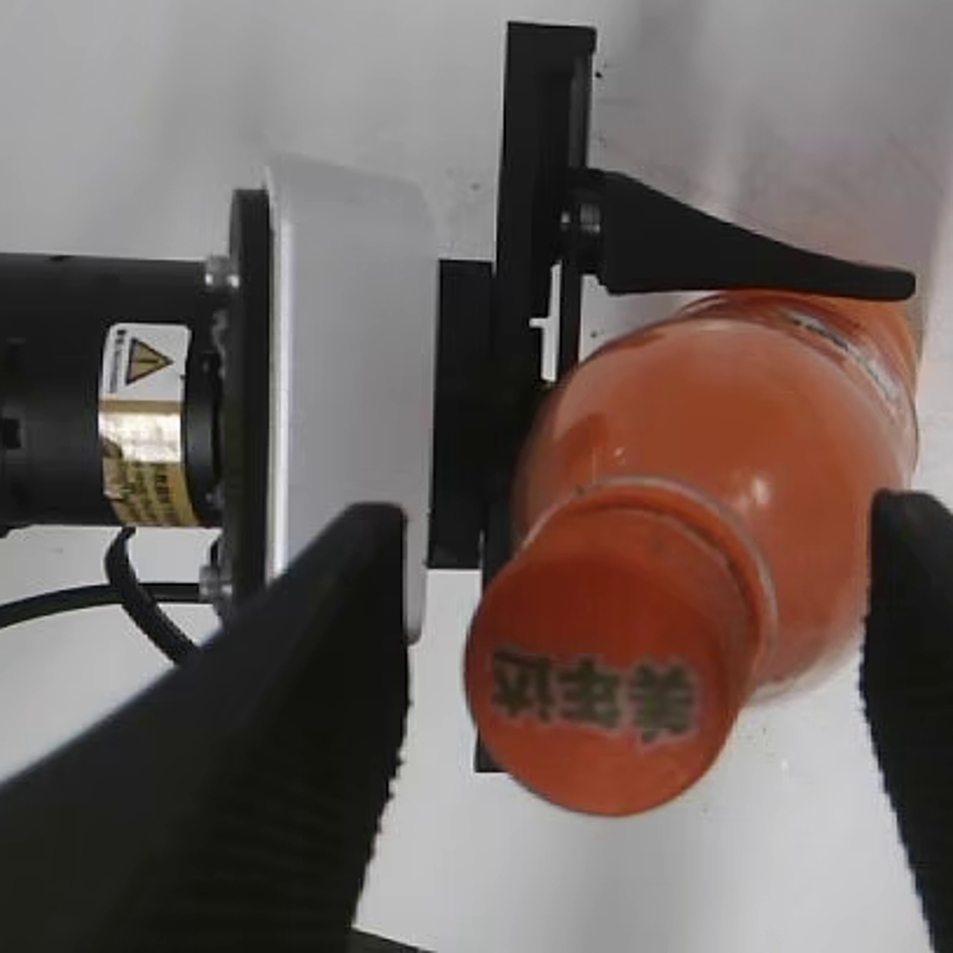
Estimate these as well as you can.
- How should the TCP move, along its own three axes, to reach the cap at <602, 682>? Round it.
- Left 0cm, down 0cm, back 1cm.
